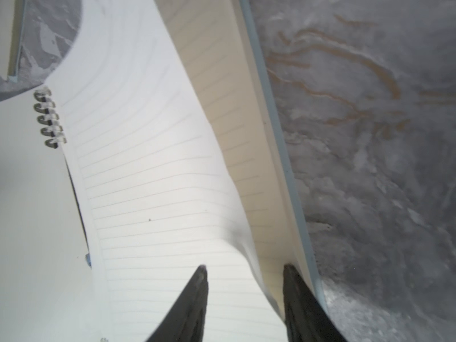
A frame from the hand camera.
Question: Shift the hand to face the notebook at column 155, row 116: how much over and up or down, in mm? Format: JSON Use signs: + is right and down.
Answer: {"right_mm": -55, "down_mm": -62}

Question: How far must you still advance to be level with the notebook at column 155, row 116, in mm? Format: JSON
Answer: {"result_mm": 51}

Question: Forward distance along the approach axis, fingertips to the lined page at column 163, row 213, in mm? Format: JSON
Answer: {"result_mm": 38}

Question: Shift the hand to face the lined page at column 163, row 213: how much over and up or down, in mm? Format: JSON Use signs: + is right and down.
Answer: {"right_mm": -56, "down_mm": -7}

